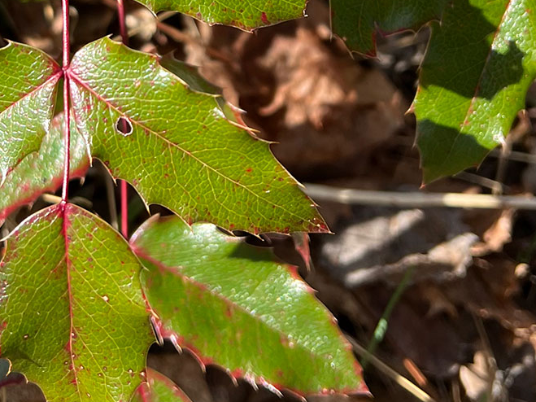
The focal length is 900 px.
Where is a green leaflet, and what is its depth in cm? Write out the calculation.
Pixel: (180, 146)
Edge pixels: (71, 67), (324, 229)
Apparent size = sqrt((324 - 71)^2 + (229 - 67)^2) = 300 px
True size: about 6.2 cm
Distance from the camera = focal length * true size / apparent size = 900 * 6.2 / 300 = 18.6 cm
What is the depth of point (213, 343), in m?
0.205
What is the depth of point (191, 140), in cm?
18.6
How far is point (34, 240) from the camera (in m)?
0.182
